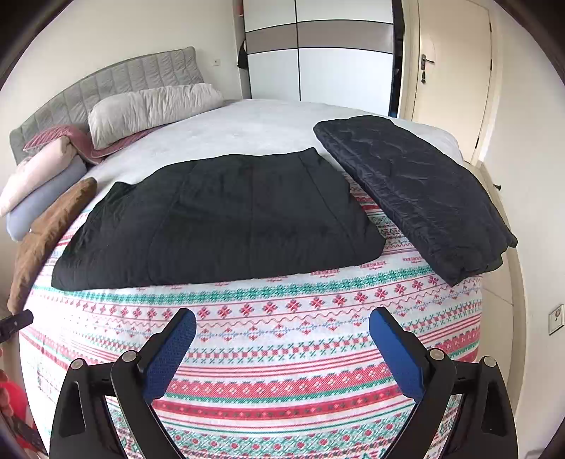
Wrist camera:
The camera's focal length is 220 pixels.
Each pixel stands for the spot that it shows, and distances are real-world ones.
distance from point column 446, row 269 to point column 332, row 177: 0.255 m
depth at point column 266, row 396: 0.187 m
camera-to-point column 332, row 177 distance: 0.382 m
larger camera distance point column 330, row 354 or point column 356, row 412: point column 330, row 354
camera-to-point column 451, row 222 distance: 0.256 m
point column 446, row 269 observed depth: 0.225 m
